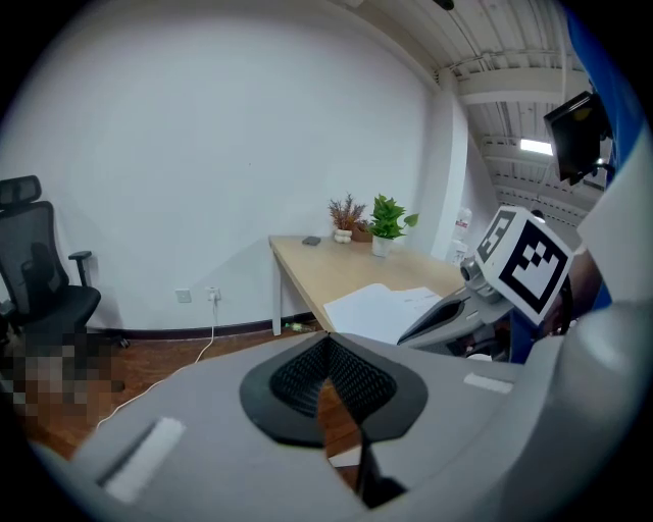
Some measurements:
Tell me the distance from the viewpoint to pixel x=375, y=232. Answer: 739 millimeters.
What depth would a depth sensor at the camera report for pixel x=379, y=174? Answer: 1093 millimeters.
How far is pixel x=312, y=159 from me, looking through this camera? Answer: 837 millimeters.
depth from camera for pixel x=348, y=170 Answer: 968 millimeters.
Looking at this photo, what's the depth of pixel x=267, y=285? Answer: 989 millimeters.
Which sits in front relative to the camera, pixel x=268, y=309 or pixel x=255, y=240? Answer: Pixel x=255, y=240.
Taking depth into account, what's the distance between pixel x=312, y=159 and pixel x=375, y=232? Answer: 584 millimeters.
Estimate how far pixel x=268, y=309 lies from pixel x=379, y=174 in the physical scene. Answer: 1328 millimeters.
